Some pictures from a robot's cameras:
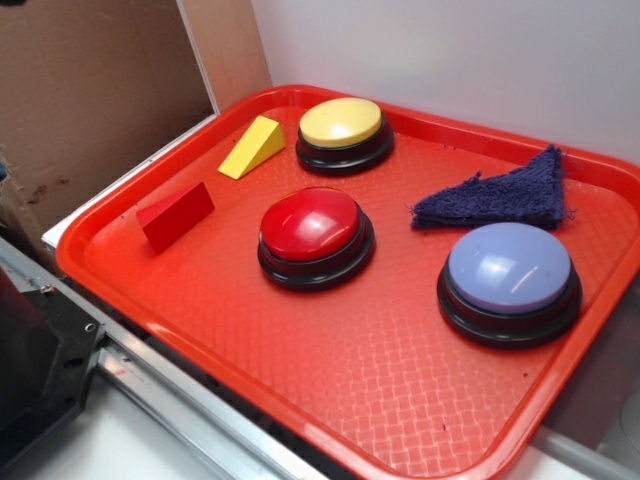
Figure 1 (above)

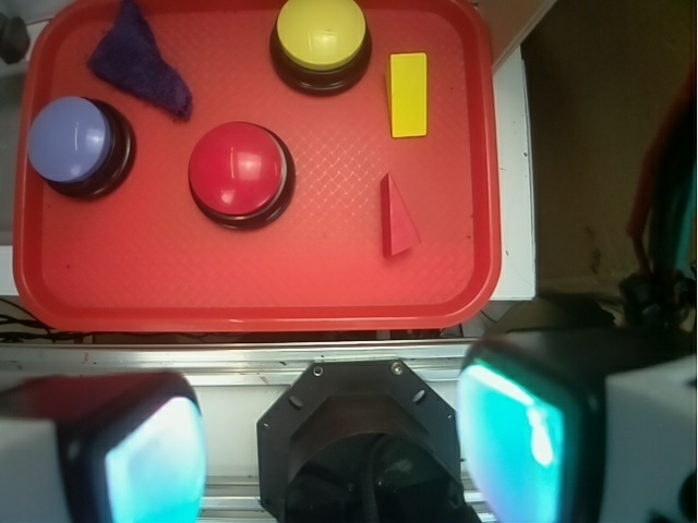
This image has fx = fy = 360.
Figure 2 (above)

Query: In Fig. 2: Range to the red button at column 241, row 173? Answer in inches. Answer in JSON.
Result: {"value_in": 10.9}
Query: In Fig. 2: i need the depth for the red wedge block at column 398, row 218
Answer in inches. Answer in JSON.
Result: {"value_in": 11.0}
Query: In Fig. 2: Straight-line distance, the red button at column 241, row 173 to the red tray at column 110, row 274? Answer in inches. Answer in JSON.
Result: {"value_in": 5.7}
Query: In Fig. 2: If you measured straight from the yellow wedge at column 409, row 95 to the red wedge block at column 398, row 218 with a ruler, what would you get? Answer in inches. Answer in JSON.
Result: {"value_in": 4.2}
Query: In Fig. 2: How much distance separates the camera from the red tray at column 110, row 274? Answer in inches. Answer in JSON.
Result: {"value_in": 11.9}
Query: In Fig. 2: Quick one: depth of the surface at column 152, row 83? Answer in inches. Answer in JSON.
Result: {"value_in": 11.7}
